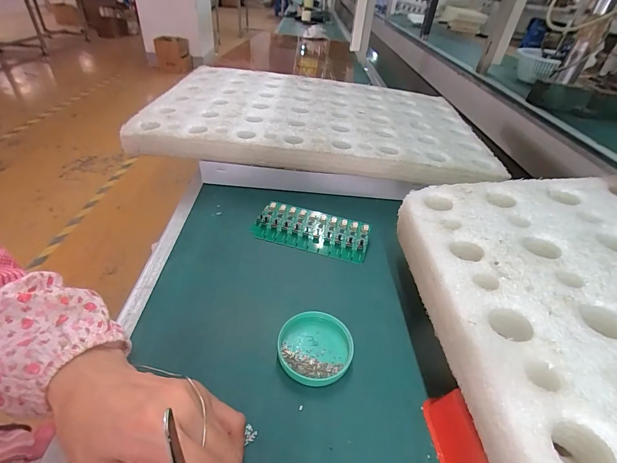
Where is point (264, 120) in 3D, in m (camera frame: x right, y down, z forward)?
(-0.069, -0.176, 0.511)

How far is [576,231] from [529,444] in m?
0.193

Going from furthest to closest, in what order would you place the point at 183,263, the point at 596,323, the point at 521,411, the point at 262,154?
1. the point at 262,154
2. the point at 183,263
3. the point at 596,323
4. the point at 521,411

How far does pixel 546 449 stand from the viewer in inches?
5.96

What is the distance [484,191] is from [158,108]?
486 millimetres

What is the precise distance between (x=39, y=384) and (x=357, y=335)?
240 mm

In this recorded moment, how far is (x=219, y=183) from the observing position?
1.609 ft

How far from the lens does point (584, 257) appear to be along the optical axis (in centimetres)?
24.6

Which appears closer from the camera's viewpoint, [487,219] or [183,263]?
[487,219]

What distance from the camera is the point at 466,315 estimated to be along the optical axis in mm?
210

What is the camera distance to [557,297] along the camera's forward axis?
218 millimetres

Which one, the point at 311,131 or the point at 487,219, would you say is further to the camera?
the point at 311,131

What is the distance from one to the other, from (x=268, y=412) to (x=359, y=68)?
1206 millimetres

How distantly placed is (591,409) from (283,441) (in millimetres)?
188

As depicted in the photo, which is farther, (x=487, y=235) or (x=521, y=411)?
(x=487, y=235)

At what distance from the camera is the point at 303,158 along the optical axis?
0.447m

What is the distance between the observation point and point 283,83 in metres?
0.665

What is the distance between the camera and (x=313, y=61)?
2337mm

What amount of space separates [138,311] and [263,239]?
0.160m

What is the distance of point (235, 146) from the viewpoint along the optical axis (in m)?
0.445

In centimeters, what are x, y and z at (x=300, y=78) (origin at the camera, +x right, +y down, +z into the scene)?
(-1.7, -32.6, 68.8)

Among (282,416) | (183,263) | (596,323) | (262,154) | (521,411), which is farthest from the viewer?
(262,154)

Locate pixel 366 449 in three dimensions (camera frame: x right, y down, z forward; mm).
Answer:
(43, 160, 237)
